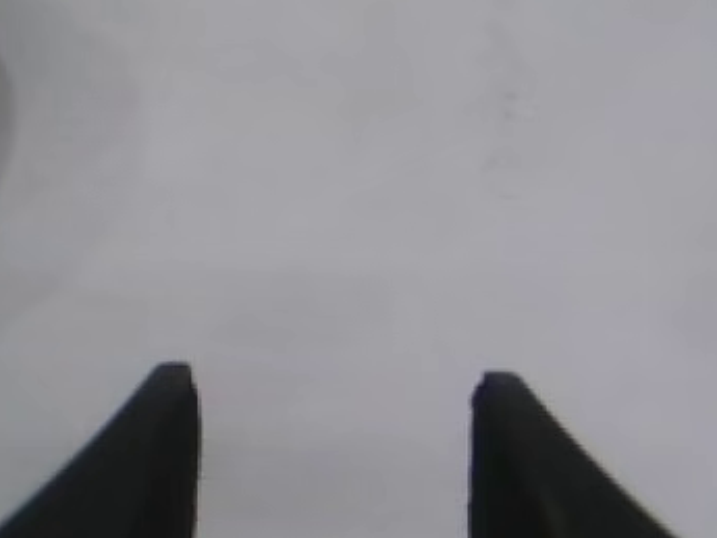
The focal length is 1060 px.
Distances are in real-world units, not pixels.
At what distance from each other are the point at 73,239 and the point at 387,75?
98 millimetres

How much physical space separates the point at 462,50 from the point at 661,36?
0.190ft

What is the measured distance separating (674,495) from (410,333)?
2.57 inches

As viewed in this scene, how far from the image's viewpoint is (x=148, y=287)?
257 millimetres

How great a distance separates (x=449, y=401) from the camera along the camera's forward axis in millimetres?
239

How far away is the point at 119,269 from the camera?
0.260 m

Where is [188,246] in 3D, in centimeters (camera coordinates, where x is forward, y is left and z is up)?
(26.4, 4.2, 0.6)

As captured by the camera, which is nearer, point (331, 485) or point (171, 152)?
point (331, 485)

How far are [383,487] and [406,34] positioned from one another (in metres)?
0.139

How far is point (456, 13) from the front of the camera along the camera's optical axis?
0.312 m

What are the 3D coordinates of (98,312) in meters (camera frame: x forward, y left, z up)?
(0.253, 0.061, -0.010)

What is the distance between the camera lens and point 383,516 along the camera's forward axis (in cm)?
22.4

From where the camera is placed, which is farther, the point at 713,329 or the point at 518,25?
the point at 518,25

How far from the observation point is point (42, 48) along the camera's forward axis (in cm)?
30.5

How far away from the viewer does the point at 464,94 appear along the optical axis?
29.3 centimetres

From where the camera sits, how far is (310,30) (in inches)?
12.13

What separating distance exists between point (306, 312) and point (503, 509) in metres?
0.149

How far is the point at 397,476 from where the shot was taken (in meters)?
0.229

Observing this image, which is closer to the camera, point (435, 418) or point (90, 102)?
point (435, 418)

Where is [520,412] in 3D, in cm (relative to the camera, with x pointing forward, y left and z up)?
(11.2, -1.7, -1.5)

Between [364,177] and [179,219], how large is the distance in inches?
1.92
